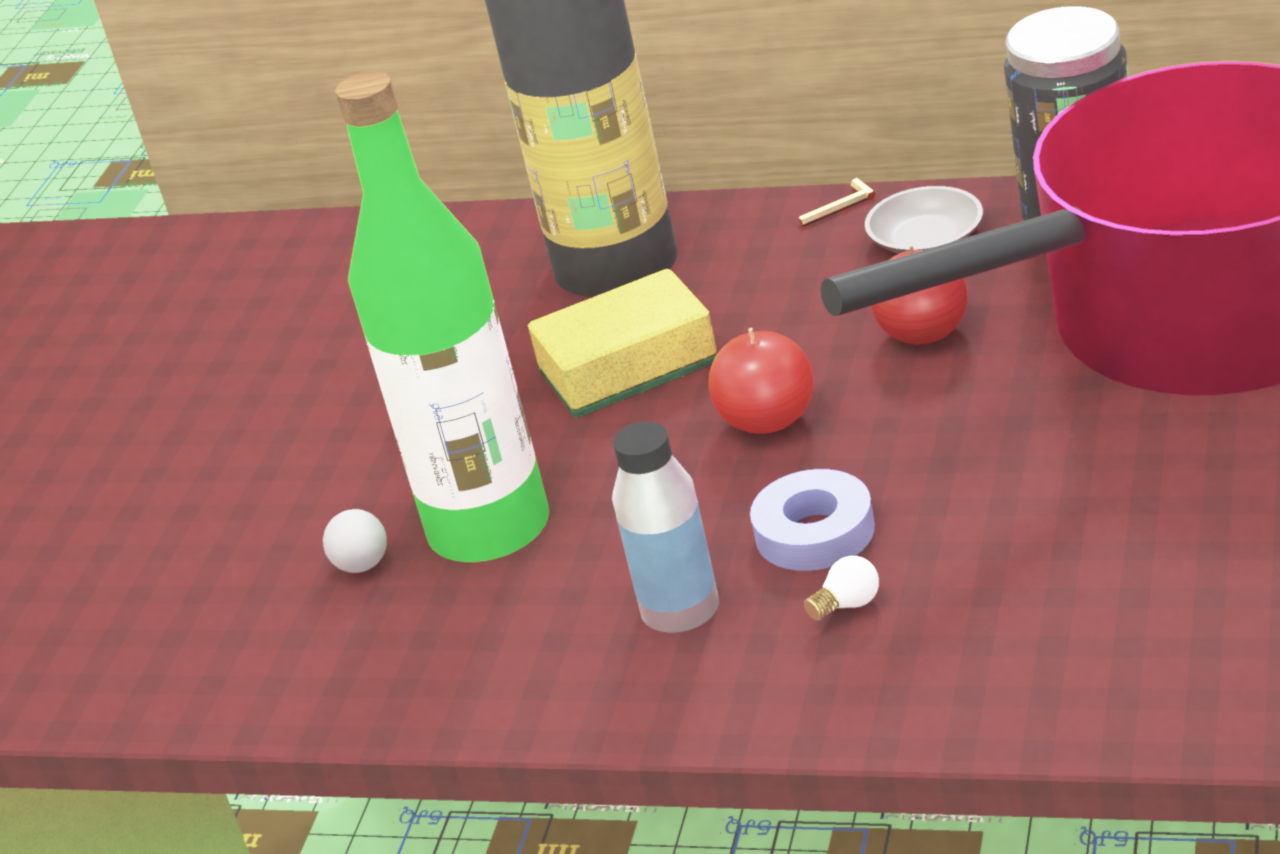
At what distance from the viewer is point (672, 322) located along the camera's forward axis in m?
1.574

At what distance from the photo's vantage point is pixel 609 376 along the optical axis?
5.154 feet

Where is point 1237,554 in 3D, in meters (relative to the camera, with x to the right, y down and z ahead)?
(0.325, 0.069, 1.353)

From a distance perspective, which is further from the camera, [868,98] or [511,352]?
[868,98]

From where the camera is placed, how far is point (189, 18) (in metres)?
2.138

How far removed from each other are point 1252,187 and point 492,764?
0.636 meters

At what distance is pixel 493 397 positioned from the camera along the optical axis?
4.673 feet

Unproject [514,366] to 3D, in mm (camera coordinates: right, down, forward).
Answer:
(-83, -40, 1641)

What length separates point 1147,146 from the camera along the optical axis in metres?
1.589

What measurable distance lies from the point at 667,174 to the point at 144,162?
207.2cm

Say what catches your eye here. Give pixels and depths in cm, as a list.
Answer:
- ball (354, 541): 146.6 cm
- bottle (662, 531): 134.9 cm

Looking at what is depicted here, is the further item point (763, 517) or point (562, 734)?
point (763, 517)

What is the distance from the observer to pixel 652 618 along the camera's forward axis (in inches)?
54.75

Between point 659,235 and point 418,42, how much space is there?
1.646ft

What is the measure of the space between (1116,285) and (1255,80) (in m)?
0.197

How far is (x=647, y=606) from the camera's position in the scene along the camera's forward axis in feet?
4.550

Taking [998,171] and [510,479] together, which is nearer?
[510,479]

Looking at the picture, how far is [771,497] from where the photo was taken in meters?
1.442
